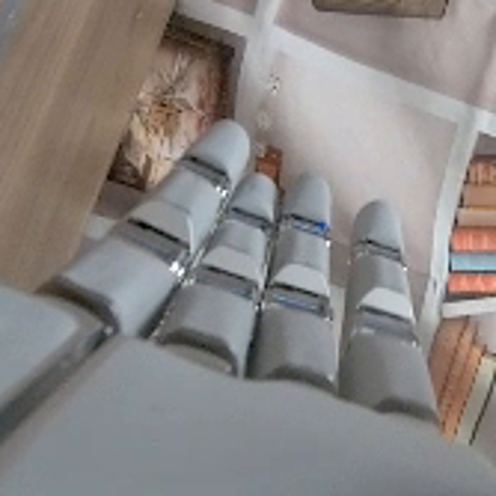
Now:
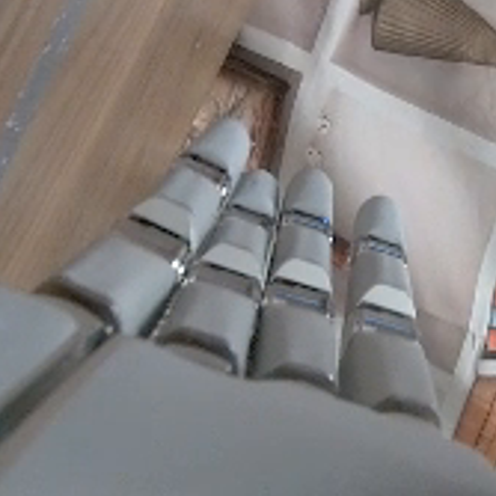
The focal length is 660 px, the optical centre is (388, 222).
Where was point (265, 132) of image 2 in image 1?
[214, 99]
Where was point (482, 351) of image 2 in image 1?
[444, 295]
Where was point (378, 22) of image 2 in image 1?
out of view
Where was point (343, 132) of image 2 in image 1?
[291, 92]
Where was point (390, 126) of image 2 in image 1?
[337, 85]
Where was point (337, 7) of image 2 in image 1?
out of view
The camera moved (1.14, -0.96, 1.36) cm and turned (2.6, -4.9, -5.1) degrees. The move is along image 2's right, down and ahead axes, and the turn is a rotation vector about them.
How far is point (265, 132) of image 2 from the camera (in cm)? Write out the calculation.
Match in image 1: (214, 99)
Lens distortion: small, but non-square pixels can throw off triangulation
Estimated depth ≈ 56.5 cm
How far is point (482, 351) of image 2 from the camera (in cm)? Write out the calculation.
Match in image 1: (444, 295)
Lens distortion: small, but non-square pixels can throw off triangulation
Estimated depth ≈ 57.8 cm
